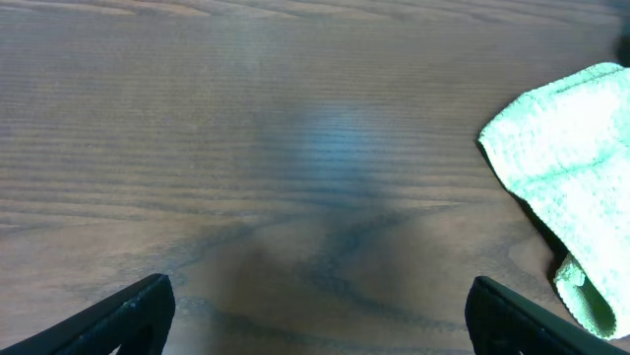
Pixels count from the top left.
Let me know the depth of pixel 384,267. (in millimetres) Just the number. 190
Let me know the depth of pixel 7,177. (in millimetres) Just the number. 193
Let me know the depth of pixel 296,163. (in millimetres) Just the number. 215
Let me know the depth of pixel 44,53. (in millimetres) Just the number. 237
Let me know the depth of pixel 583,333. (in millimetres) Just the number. 62
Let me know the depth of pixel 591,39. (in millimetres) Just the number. 302
